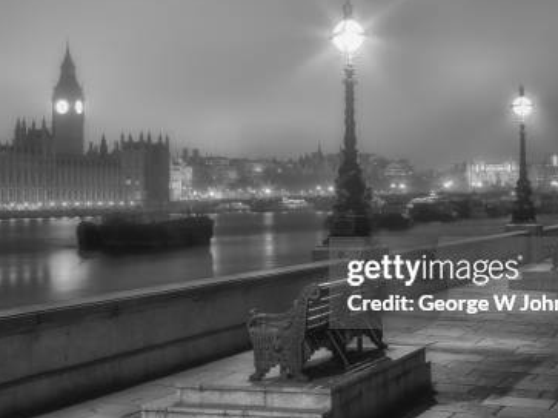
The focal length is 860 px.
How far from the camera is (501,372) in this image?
29.5ft

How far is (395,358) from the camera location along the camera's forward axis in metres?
7.62

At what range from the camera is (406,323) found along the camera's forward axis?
1261cm

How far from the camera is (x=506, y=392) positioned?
26.5 feet

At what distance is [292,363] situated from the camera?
6.67 metres

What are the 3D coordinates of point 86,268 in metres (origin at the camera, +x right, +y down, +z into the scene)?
(-15.13, 4.66, 66.90)

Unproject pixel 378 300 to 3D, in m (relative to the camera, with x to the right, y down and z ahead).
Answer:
(0.95, 0.87, 8.22)

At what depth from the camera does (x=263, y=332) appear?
6806 mm

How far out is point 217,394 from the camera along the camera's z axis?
6.66 m

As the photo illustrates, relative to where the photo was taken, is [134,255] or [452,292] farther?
[134,255]

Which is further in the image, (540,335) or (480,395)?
(540,335)

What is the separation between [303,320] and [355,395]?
0.70m

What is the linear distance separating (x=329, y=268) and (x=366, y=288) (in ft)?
15.7

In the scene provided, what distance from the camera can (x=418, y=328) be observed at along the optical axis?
39.9ft

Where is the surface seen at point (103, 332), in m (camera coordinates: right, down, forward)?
(-1.70, 1.20, 8.26)

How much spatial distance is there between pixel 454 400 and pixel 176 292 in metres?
3.17

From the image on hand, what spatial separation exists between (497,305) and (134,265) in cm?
5679

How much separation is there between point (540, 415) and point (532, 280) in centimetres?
884

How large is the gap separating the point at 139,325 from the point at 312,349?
8.04 feet

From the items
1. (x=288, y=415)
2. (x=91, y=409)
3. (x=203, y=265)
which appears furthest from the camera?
(x=203, y=265)

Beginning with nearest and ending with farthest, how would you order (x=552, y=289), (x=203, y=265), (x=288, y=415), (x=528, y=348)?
1. (x=288, y=415)
2. (x=528, y=348)
3. (x=552, y=289)
4. (x=203, y=265)

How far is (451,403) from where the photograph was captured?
764 centimetres

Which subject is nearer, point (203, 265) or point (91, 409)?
point (91, 409)
